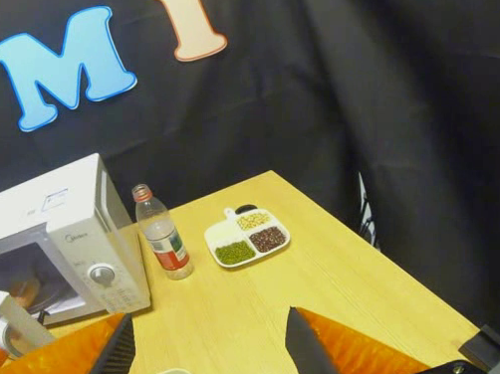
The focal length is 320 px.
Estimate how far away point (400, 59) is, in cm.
57.1
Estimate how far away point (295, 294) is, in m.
0.474
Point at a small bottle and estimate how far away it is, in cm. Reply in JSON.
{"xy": [155, 221], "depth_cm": 53.1}
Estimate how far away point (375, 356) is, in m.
0.089
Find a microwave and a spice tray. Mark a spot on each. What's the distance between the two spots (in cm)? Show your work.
Microwave: at (49, 236), depth ~ 41.9 cm
Spice tray: at (248, 236), depth ~ 62.3 cm
Offset in the image plane ~ 31.6 cm
Depth offset = 62.3 - 41.9 = 20.4 cm
Distance = sqrt(offset in the image plane**2 + depth offset**2) = sqrt(31.6**2 + 20.4**2) = 37.6 cm
